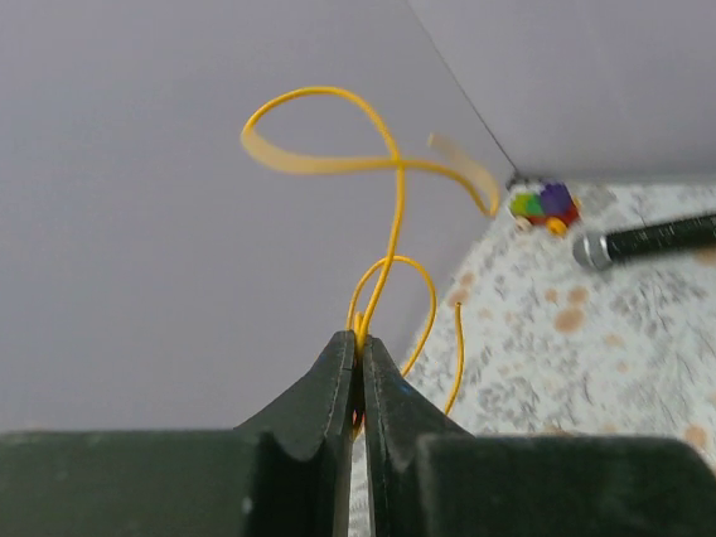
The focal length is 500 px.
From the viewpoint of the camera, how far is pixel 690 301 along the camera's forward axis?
1.844 ft

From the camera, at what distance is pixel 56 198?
52.5cm

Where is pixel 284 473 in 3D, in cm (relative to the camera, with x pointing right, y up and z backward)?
(-0.6, -1.6, -3.8)

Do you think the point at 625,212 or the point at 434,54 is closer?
the point at 625,212

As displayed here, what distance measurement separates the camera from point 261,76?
25.18 inches

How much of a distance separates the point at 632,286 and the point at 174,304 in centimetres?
57.6

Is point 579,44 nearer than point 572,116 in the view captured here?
Yes

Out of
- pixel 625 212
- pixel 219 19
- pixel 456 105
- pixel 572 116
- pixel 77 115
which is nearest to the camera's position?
pixel 77 115

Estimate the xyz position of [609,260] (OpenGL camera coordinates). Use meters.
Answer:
(0.332, 0.011, -0.646)

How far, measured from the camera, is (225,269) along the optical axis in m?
0.64

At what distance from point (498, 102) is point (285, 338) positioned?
0.52m

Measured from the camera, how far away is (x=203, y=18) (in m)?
0.59

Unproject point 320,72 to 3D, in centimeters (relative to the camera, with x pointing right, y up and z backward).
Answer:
(-5.1, 26.8, -68.7)

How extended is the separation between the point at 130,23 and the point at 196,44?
7.2cm

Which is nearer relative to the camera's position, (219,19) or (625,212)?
(219,19)

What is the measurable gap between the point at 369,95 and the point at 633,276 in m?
0.44

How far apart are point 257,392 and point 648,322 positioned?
1.671 feet

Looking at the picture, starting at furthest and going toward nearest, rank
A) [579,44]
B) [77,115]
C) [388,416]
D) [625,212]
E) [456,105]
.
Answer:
[456,105] > [625,212] > [579,44] > [77,115] > [388,416]

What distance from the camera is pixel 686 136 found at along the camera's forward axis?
0.66m

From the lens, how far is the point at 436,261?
852mm

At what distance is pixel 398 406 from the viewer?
88mm

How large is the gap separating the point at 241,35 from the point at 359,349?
600 mm

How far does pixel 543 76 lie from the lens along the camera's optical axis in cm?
72.3
